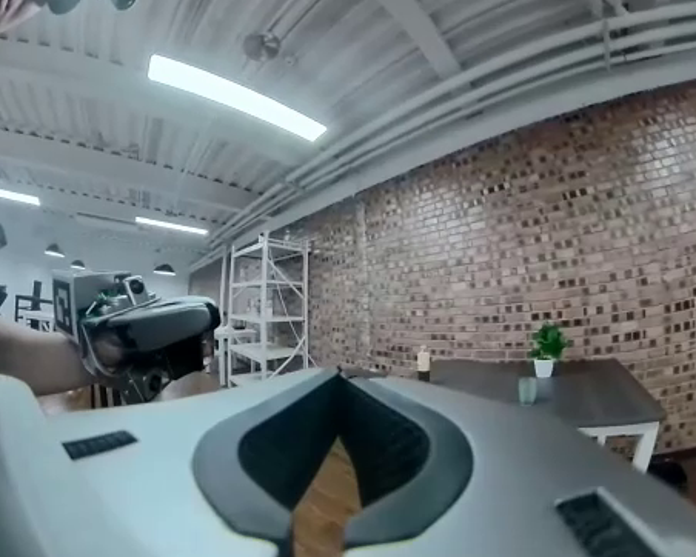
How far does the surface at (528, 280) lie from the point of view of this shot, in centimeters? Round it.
129 cm
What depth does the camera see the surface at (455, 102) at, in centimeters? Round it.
126 cm
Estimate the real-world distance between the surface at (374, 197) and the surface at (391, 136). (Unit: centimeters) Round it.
64 cm
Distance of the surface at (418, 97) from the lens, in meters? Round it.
1.29 m
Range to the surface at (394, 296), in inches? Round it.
78 in
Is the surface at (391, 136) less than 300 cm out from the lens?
yes
